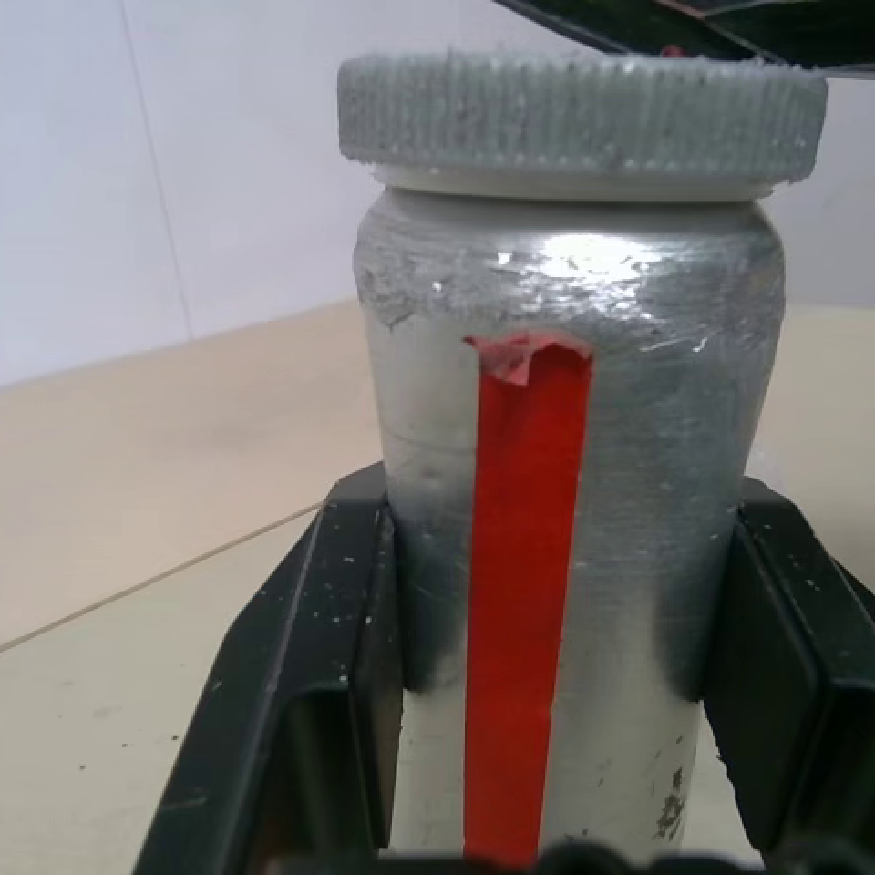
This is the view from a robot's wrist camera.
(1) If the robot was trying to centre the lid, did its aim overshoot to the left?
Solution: Yes.
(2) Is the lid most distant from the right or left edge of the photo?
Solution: Left.
